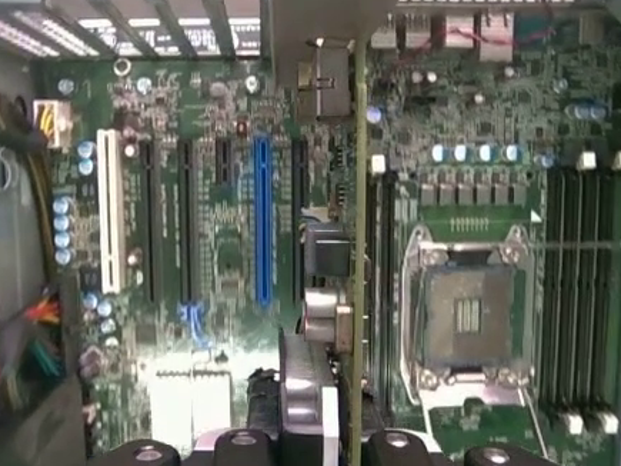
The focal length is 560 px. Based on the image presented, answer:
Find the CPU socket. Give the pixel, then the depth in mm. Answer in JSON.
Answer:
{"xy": [467, 316], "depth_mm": 325}

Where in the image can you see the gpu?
[357,245]

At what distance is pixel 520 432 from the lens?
336 millimetres

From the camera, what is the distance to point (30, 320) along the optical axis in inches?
10.20

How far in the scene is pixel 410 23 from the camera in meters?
0.289

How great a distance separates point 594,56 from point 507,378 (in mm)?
187

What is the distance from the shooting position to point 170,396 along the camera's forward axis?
31.3 centimetres

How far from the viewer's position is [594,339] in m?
0.332

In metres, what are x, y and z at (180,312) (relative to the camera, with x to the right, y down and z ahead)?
(-0.072, 0.044, 0.310)

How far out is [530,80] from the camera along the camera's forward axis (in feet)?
1.032

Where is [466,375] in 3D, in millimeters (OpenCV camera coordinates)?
(88, 81, 325)

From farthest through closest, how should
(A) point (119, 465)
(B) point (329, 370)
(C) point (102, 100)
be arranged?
(C) point (102, 100) → (B) point (329, 370) → (A) point (119, 465)

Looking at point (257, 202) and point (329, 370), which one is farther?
point (257, 202)

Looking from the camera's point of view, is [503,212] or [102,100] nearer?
[102,100]

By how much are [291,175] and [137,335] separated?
0.406ft

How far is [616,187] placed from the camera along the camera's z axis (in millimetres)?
321

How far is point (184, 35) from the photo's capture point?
24.9 cm

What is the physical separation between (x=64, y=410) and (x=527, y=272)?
0.845 ft

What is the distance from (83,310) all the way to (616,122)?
31.4 centimetres
